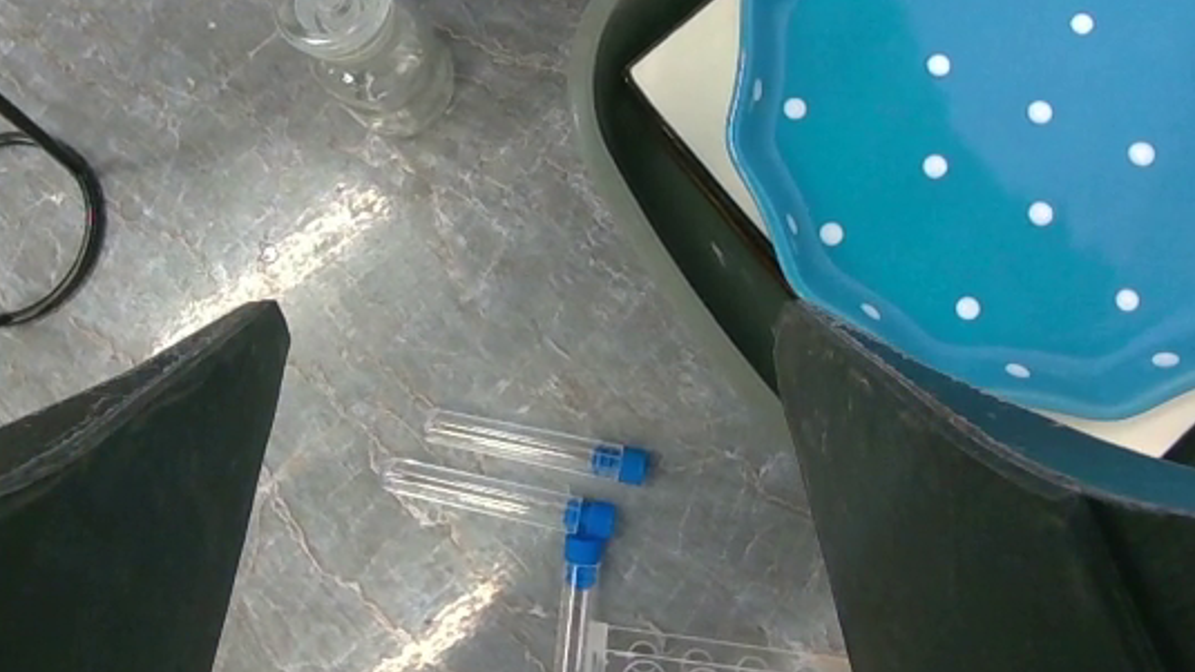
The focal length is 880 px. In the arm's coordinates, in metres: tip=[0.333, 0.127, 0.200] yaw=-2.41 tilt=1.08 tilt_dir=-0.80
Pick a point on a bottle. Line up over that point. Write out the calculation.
Bottle: at (380, 63)
Going straight down, the gripper lands at: (567, 371)
Error right in the image ≈ -0.058 m
Error up in the image ≈ 0.098 m
Image right, in the arm's axes = (cos(yaw), sin(yaw)) = (cos(-2.41), sin(-2.41)) = (-0.744, -0.668)
Image up, in the arm's axes = (-sin(yaw), cos(yaw)) = (0.668, -0.744)
Move = error right · image right + error up · image up = -0.058 · (-0.744, -0.668) + 0.098 · (0.668, -0.744) = (0.109, -0.034) m
Goal = tip + move = (0.333, 0.127) + (0.109, -0.034) = (0.442, 0.093) m
Length of the move = √(0.109² + (-0.034)²) = 0.114 m
Lined up to begin with (within 0.02 m)? 0.114 ≥ 0.02, so no
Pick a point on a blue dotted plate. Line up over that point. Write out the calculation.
Blue dotted plate: at (992, 130)
Going straight down, the gripper lands at: (567, 371)
Error right in the image ≈ 0.141 m
Error up in the image ≈ 0.073 m
Image right, in the arm's axes = (cos(yaw), sin(yaw)) = (cos(-2.41), sin(-2.41)) = (-0.744, -0.668)
Image up, in the arm's axes = (-sin(yaw), cos(yaw)) = (0.668, -0.744)
Move = error right · image right + error up · image up = 0.141 · (-0.744, -0.668) + 0.073 · (0.668, -0.744) = (-0.056, -0.148) m
Goal = tip + move = (0.333, 0.127) + (-0.056, -0.148) = (0.277, -0.021) m
Length of the move = √((-0.056)² + (-0.148)²) = 0.158 m
Lined up to begin with (within 0.02 m)? 0.158 ≥ 0.02, so no
